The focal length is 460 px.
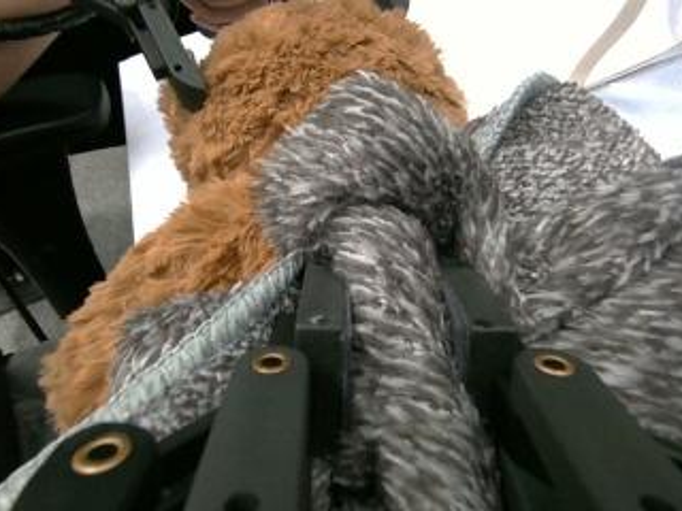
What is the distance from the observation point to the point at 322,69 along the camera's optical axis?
6.53 inches

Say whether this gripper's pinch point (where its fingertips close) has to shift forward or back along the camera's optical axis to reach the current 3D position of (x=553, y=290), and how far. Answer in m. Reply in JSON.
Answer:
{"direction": "back", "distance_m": 0.023}

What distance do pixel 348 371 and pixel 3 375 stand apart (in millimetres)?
302

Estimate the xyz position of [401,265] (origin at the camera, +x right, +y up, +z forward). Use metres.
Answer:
(0.011, -0.002, 0.085)

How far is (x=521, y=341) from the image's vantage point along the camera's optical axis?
73mm

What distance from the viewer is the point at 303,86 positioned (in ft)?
0.552

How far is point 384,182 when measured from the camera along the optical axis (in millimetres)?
91

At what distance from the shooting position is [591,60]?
0.951ft

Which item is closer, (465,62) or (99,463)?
(99,463)

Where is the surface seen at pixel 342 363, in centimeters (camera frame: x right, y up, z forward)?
(0.0, -1.7, 7.2)

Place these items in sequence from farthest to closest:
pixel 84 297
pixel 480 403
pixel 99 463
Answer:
pixel 84 297 > pixel 480 403 > pixel 99 463

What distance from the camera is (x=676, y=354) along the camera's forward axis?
3.02 inches

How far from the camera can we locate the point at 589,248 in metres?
0.089

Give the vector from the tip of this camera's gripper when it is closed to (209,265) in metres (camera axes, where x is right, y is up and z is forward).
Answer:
(-0.045, 0.004, 0.017)

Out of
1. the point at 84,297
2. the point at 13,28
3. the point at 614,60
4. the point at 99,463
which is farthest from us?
the point at 84,297

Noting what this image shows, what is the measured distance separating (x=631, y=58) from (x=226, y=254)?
1.101ft

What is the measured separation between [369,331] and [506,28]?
15.28 inches

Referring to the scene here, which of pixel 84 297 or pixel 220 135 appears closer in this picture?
pixel 220 135

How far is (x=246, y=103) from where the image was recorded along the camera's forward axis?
17.5cm

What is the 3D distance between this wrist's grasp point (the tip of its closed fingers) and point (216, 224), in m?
0.059

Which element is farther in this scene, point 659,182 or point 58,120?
point 58,120

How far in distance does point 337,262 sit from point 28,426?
28.9cm

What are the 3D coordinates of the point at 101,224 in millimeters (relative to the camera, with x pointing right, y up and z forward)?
(-729, 94, 1398)

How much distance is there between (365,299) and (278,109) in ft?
0.367

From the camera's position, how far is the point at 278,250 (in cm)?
10.1

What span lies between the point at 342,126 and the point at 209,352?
0.051 metres

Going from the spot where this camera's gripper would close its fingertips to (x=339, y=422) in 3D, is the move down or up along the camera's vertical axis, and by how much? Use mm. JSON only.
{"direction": "down", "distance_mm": 20}
